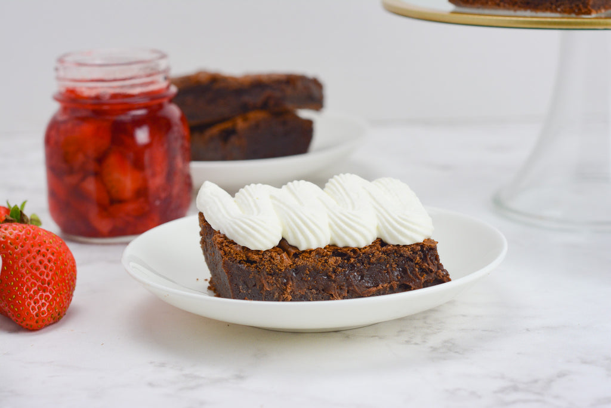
1. Is the camera closer to the glass jar at (116, 146) than to the piped cream swirl at (317, 214)?
No.
2. Is the camera closer to the chocolate brownie at (318, 269) than to the point at (28, 39)?
Yes.
3. Is the camera closer to the point at (241, 6) than to the stacked brownie piece at (247, 114)?
No.
4. Is the camera closer to the point at (29, 243) than to the point at (579, 54)?
Yes.
